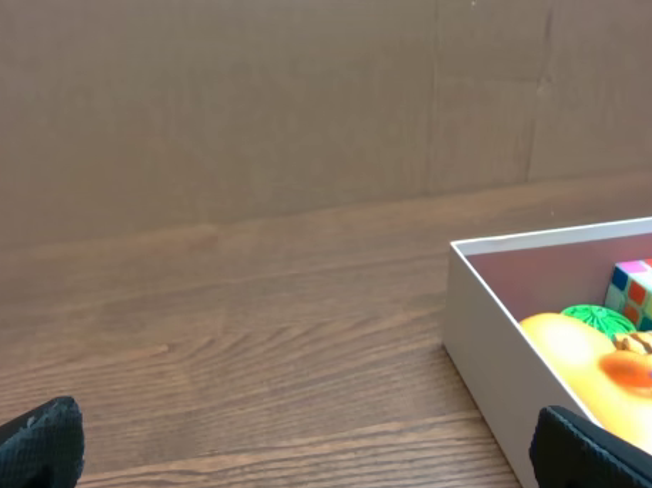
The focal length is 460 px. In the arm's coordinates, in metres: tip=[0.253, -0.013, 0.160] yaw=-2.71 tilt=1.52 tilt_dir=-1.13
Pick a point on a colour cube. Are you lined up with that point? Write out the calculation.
Colour cube: pixel (642, 293)
Spot straight below the gripper: below the picture
Error right in the picture ≈ 0.225 m
Error up in the picture ≈ 0.202 m
Picture right, in the arm's axes = (cos(yaw), sin(yaw)) = (cos(-2.71), sin(-2.71)) = (-0.908, -0.418)
Picture up, in the arm's axes = (-sin(yaw), cos(yaw)) = (0.418, -0.908)
Move = error right * picture right + error up * picture up = 0.225 * (-0.908, -0.418) + 0.202 * (0.418, -0.908) = (-0.120, -0.277) m
Goal = tip + move = (0.253, -0.013) + (-0.120, -0.277) = (0.133, -0.290) m
Distance to move = sqrt((-0.120)^2 + (-0.277)^2) = 0.302 m
Lined up (within 0.02 m)? 0.302 >= 0.02, so no
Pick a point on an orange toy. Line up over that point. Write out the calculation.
Orange toy: pixel (611, 376)
Spot straight below the gripper: below the picture
Error right in the picture ≈ 0.150 m
Error up in the picture ≈ 0.113 m
Picture right, in the arm's axes = (cos(yaw), sin(yaw)) = (cos(-2.71), sin(-2.71)) = (-0.908, -0.418)
Picture up, in the arm's axes = (-sin(yaw), cos(yaw)) = (0.418, -0.908)
Move = error right * picture right + error up * picture up = 0.150 * (-0.908, -0.418) + 0.113 * (0.418, -0.908) = (-0.089, -0.165) m
Goal = tip + move = (0.253, -0.013) + (-0.089, -0.165) = (0.164, -0.178) m
Distance to move = sqrt((-0.089)^2 + (-0.165)^2) = 0.187 m
Lined up already (within 0.02 m)? 0.187 >= 0.02, so no
